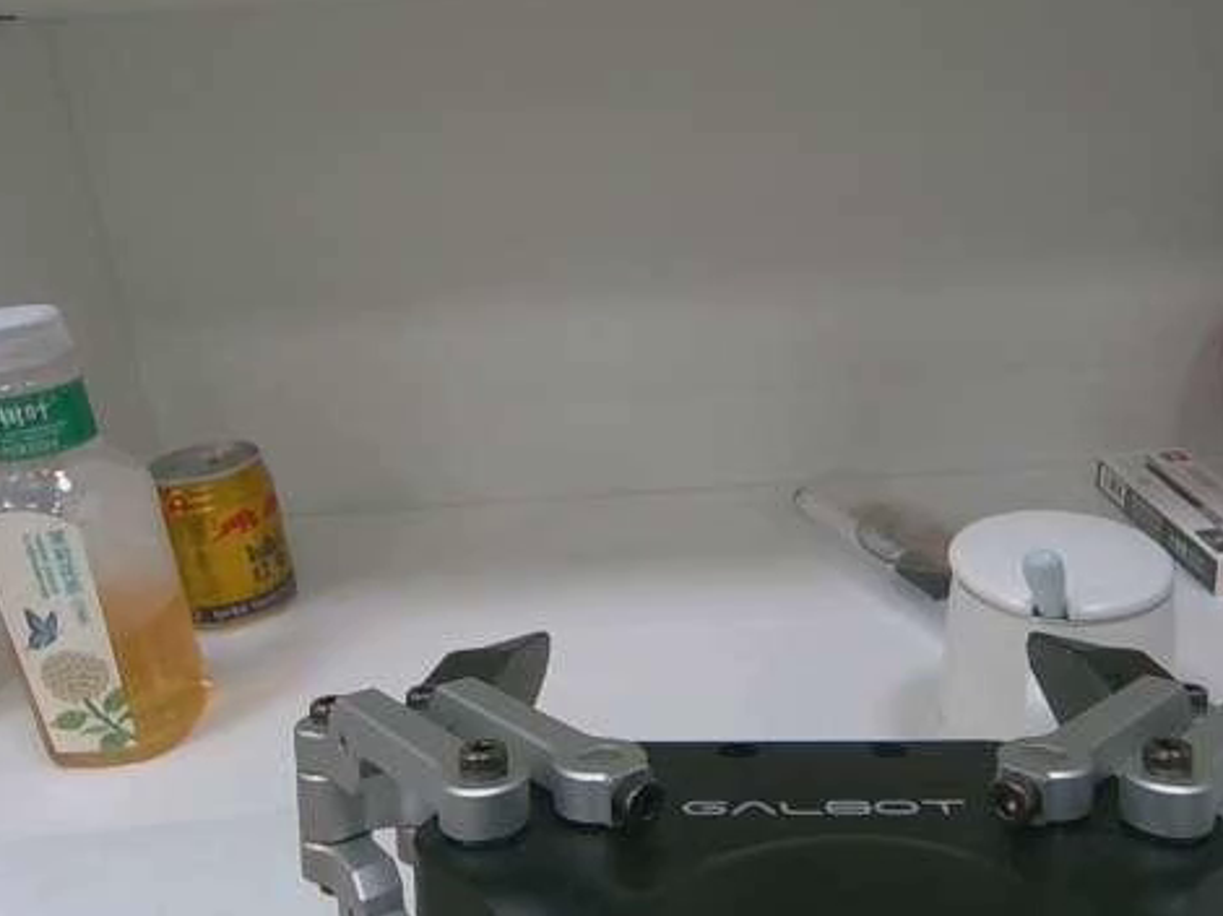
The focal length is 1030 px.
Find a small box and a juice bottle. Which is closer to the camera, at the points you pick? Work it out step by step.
Small box: pixel (1206, 524), depth ≈ 57.1 cm
Juice bottle: pixel (55, 563), depth ≈ 42.4 cm
Compare the depths: 42.4 < 57.1
Closer: juice bottle
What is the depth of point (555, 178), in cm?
63.9
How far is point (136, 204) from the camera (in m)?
0.64
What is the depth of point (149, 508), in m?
0.46
